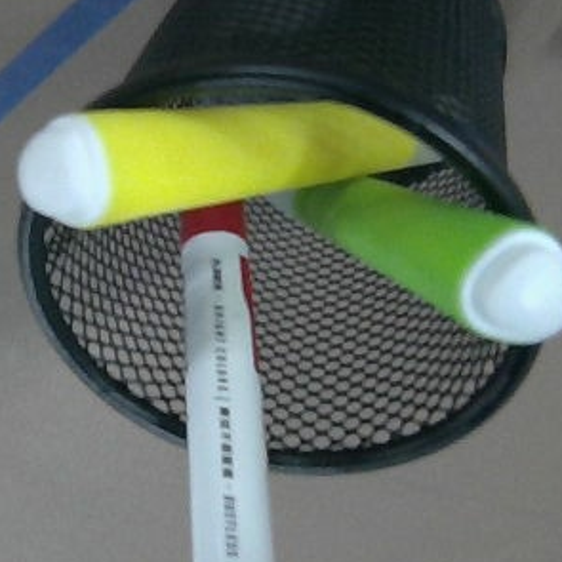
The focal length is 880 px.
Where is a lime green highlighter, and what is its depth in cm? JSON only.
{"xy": [490, 269], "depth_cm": 10.6}
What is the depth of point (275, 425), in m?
0.20
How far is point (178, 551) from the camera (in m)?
0.34
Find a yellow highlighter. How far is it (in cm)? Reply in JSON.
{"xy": [100, 168], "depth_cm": 11.1}
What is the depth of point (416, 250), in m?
0.12
